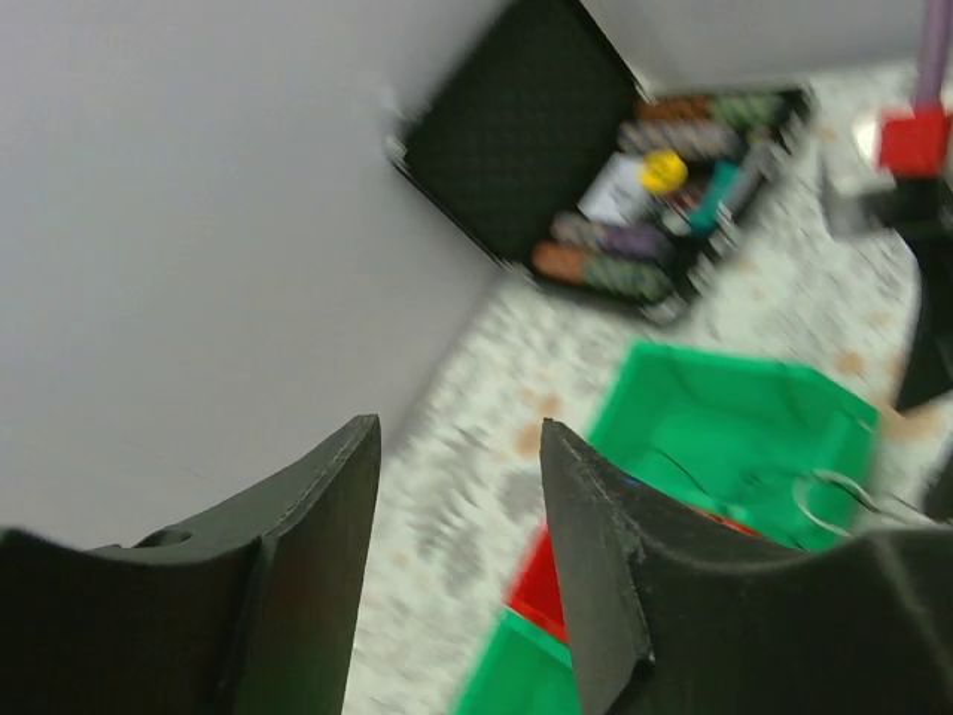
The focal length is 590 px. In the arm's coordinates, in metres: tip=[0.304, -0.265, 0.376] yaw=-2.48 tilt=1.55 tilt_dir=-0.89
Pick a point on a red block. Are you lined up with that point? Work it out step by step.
Red block: pixel (915, 140)
Going straight down, the gripper lands at: (769, 674)
Gap right in the image ≈ 0.138 m
Gap up in the image ≈ 0.101 m
Image right, in the arm's axes = (cos(yaw), sin(yaw)) = (cos(-2.48), sin(-2.48)) = (-0.789, -0.614)
Image up, in the arm's axes = (-sin(yaw), cos(yaw)) = (0.614, -0.789)
Move = gap right × image right + gap up × image up = 0.138 × (-0.789, -0.614) + 0.101 × (0.614, -0.789) = (-0.047, -0.164) m
Target = tip + move = (0.304, -0.265) + (-0.047, -0.164) = (0.257, -0.429) m
Distance to move = √((-0.047)² + (-0.164)²) = 0.171 m
Lined up (within 0.02 m)? 0.171 ≥ 0.02, so no
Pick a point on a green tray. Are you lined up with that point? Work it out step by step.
Green tray: pixel (719, 431)
Going straight down, the gripper lands at: (769, 674)
Gap right in the image ≈ 0.014 m, ignoring height (the point only appears left of the landing spot because of the viewpoint)
Gap up in the image ≈ 0.184 m
Image right, in the arm's axes = (cos(yaw), sin(yaw)) = (cos(-2.48), sin(-2.48)) = (-0.789, -0.614)
Image up, in the arm's axes = (-sin(yaw), cos(yaw)) = (0.614, -0.789)
Move = gap right × image right + gap up × image up = 0.014 × (-0.789, -0.614) + 0.184 × (0.614, -0.789) = (0.102, -0.154) m
Target = tip + move = (0.304, -0.265) + (0.102, -0.154) = (0.406, -0.419) m
Distance to move = √(0.102² + (-0.154)²) = 0.185 m
Lined up (within 0.02 m)? 0.185 ≥ 0.02, so no
